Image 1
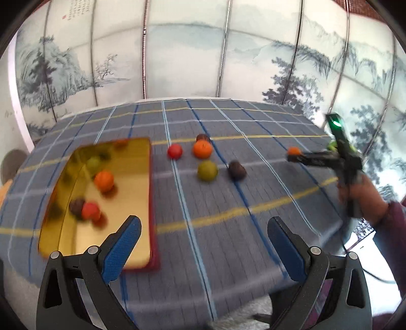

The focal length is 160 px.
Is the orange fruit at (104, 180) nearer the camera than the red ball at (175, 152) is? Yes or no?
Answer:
yes
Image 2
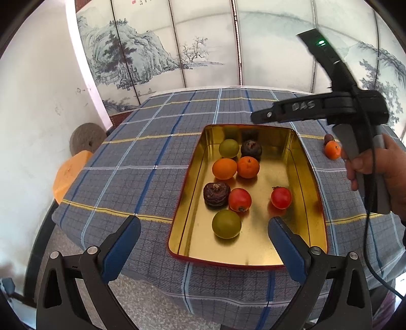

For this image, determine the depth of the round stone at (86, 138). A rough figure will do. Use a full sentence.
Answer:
The round stone at (86, 138) lies at roughly 1223 millimetres from the camera.
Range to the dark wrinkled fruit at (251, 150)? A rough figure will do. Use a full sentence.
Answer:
The distance from the camera to the dark wrinkled fruit at (251, 150) is 268 millimetres.
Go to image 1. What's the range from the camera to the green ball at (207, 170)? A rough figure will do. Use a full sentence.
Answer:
The green ball at (207, 170) has a depth from the camera of 269 millimetres.
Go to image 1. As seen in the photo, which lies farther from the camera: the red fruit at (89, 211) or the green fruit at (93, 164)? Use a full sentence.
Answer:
From the camera's viewpoint, the farther of the red fruit at (89, 211) and the green fruit at (93, 164) is the green fruit.
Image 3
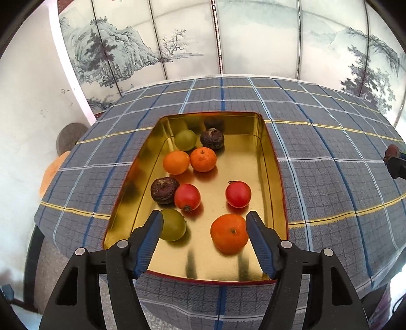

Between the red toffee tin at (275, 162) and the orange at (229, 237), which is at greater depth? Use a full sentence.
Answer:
Ranking the red toffee tin at (275, 162) and the orange at (229, 237) by depth, the farther comes out as the red toffee tin.
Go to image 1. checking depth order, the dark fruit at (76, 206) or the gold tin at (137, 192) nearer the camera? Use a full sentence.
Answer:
Of the two, the dark fruit at (76, 206) and the gold tin at (137, 192), the one nearest the camera is the dark fruit.
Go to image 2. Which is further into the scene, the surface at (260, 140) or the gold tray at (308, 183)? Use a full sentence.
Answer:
Of the surface at (260, 140) and the gold tray at (308, 183), the camera is farther from the surface at (260, 140).
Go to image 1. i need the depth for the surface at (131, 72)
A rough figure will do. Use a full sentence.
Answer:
The surface at (131, 72) appears at a camera distance of 787 millimetres.
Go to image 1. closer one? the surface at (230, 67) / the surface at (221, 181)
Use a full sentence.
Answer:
From the camera's viewpoint, the closer of the surface at (230, 67) and the surface at (221, 181) is the surface at (221, 181).
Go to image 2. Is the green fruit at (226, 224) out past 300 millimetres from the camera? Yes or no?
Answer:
no
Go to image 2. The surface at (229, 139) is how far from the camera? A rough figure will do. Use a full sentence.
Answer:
The camera is separated from the surface at (229, 139) by 277 millimetres.
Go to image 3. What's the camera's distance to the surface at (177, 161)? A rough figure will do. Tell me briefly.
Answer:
The depth of the surface at (177, 161) is 213 millimetres.
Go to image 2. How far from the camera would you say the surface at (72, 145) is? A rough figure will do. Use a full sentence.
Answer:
Judging by eye, the surface at (72, 145) is 1077 millimetres from the camera.
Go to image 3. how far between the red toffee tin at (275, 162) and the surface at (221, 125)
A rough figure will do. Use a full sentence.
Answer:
The 3D distance between the red toffee tin at (275, 162) and the surface at (221, 125) comes to 131 millimetres.
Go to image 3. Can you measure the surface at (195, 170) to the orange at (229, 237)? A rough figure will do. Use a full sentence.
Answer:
As the crow flies, the surface at (195, 170) to the orange at (229, 237) is 111 millimetres.
